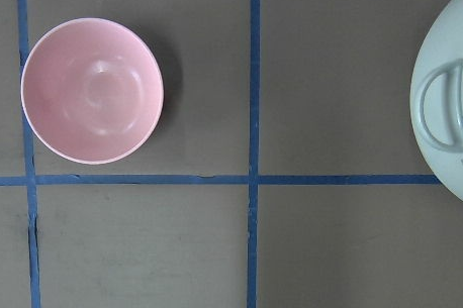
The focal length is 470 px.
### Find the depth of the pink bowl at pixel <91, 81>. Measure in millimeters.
Approx. 481 mm

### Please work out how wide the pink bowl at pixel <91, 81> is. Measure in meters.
Approx. 0.133 m

